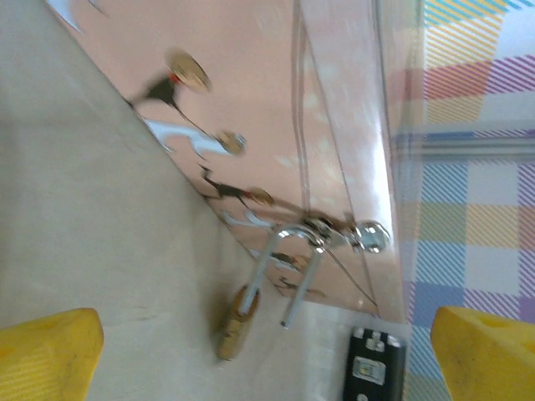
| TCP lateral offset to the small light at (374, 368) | Right by 15.1 cm. |
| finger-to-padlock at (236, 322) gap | 6.7 cm. |
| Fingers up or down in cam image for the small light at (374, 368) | Down. |
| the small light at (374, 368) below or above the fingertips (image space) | Below. |
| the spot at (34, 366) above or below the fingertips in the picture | Below. |
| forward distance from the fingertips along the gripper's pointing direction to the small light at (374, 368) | 22.8 cm. |
